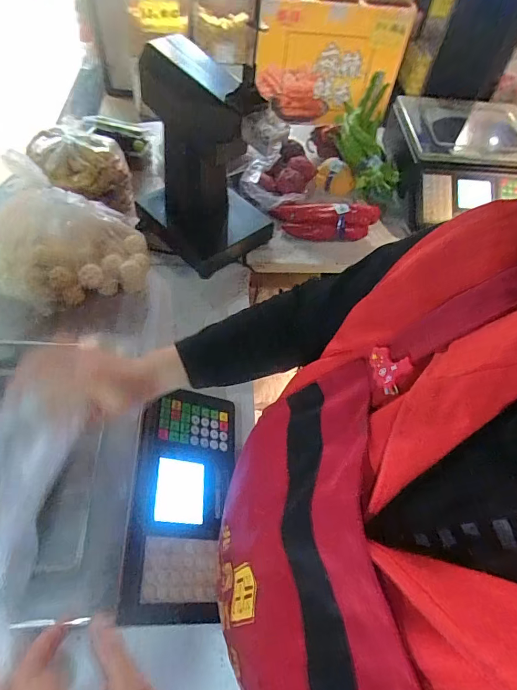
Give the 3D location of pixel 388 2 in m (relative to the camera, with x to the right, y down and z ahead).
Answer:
(0.593, -1.560, 1.868)

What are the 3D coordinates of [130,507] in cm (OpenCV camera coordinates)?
(-15.9, 20.1, 50.6)

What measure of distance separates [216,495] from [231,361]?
8.92 inches

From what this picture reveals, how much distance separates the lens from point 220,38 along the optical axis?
2053 mm

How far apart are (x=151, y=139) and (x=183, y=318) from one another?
55.3 cm

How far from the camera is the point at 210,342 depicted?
0.48 metres

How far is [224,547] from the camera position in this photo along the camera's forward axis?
405 mm

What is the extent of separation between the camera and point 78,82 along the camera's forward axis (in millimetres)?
2346

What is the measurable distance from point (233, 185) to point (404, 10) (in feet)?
5.30

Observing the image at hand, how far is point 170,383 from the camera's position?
0.47 m

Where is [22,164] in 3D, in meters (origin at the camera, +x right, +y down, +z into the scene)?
(-0.398, -0.304, 0.691)

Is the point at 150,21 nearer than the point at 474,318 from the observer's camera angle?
No

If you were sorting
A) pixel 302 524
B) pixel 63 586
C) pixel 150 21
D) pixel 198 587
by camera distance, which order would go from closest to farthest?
pixel 302 524 → pixel 63 586 → pixel 198 587 → pixel 150 21

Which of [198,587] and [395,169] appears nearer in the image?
[198,587]

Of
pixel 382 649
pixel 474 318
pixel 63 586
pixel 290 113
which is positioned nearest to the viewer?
pixel 382 649

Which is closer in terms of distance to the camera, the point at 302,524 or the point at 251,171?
the point at 302,524

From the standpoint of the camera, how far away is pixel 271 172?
1.02 meters

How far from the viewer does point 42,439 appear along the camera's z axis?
372 mm

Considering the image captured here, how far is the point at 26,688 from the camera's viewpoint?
0.863 feet

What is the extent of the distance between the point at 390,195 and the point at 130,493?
0.95 m

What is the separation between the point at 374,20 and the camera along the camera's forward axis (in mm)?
1980

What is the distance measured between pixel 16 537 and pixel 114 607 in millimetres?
196

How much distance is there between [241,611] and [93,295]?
2.183ft
